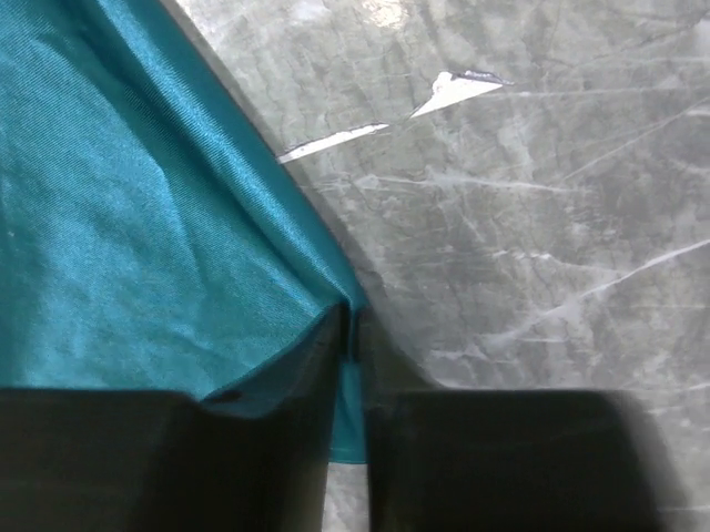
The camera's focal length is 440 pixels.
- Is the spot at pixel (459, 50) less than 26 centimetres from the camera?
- yes
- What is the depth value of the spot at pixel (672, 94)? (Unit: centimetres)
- 13.2 centimetres
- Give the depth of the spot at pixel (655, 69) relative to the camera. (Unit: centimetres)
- 12.9 centimetres
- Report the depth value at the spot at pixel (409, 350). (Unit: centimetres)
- 17.4 centimetres
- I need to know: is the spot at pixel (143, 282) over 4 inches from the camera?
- yes
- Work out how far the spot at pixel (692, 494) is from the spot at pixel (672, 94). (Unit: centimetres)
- 18.2 centimetres
